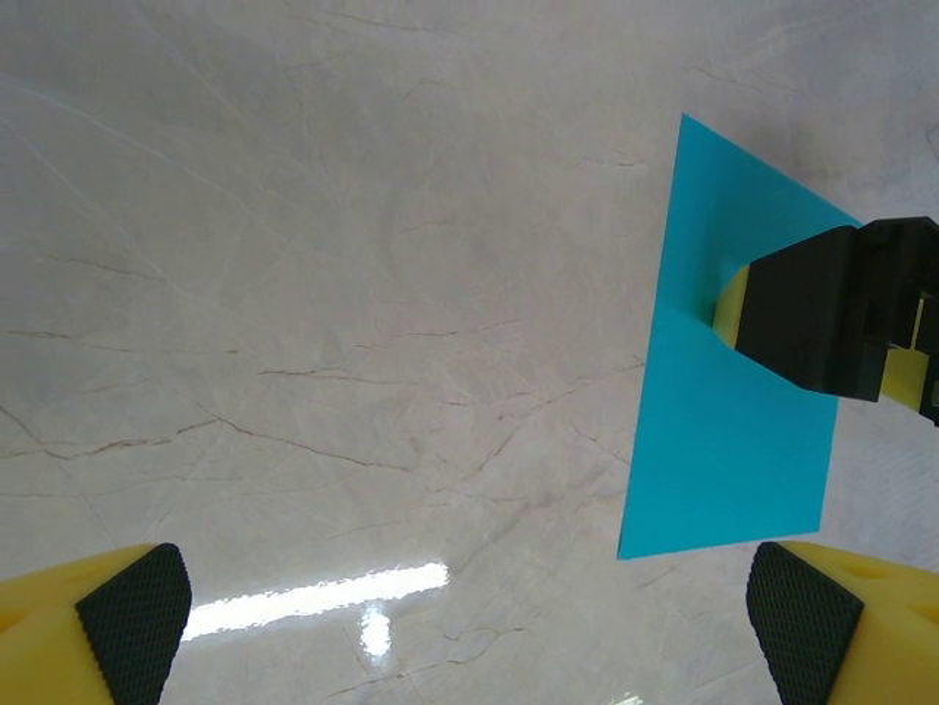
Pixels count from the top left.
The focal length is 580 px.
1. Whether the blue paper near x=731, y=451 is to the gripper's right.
yep
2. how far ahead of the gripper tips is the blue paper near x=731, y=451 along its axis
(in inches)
6.6 in
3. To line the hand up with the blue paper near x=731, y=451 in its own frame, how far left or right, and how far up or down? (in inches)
5.3 in right / 3.8 in down
